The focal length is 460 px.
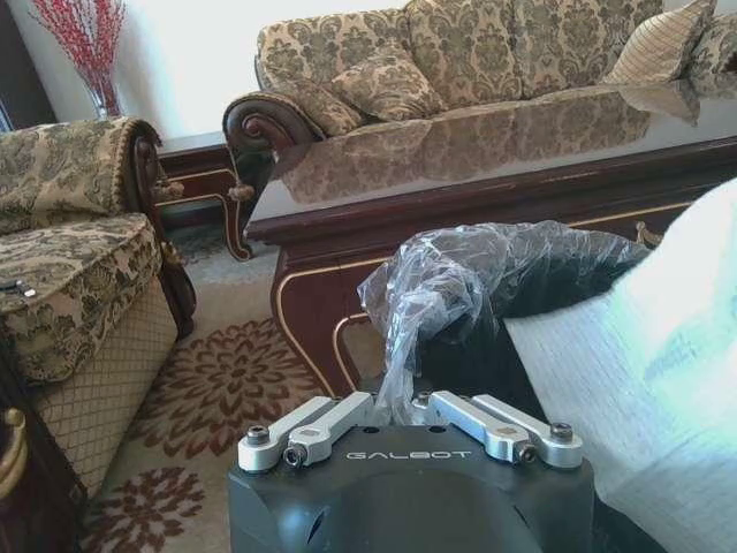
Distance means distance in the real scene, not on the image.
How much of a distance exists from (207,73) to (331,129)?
1030mm

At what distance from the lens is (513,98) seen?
7.213 ft

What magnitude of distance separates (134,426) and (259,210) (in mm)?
686

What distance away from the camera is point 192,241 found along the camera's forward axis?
2338 millimetres

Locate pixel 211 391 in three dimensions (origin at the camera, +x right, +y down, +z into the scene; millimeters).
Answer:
(-397, 271, 1133)

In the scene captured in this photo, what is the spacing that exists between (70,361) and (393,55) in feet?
6.077

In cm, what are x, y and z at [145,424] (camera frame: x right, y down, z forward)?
(-52.4, 33.0, 105.2)

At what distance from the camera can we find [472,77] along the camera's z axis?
7.160ft

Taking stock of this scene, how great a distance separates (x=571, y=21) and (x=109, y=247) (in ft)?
7.389

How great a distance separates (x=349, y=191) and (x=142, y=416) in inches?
30.72

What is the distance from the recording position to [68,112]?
7.664 feet

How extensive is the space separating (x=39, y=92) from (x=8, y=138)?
4.675 ft

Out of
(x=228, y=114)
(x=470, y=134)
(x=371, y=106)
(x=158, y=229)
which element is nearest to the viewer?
(x=470, y=134)

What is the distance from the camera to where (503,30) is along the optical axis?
216.2 centimetres

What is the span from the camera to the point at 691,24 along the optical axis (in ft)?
5.886

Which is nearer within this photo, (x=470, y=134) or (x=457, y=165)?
(x=457, y=165)

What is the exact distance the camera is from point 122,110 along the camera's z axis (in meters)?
2.353

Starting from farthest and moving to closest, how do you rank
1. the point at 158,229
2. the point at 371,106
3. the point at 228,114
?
1. the point at 371,106
2. the point at 228,114
3. the point at 158,229

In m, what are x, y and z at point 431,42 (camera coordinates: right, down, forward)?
(0.294, -1.151, 2.147)

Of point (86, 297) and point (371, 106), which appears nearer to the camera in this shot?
point (86, 297)

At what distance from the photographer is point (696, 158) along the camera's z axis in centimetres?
66.4

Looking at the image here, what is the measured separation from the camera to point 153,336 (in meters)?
1.159

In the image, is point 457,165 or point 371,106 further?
point 371,106
